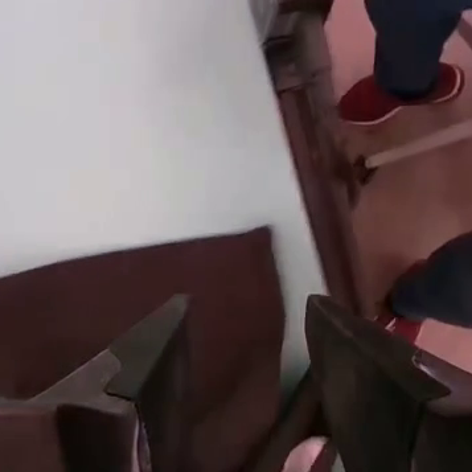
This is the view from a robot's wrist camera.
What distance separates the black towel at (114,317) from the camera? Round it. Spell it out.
twenty centimetres
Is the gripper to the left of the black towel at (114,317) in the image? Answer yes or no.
no
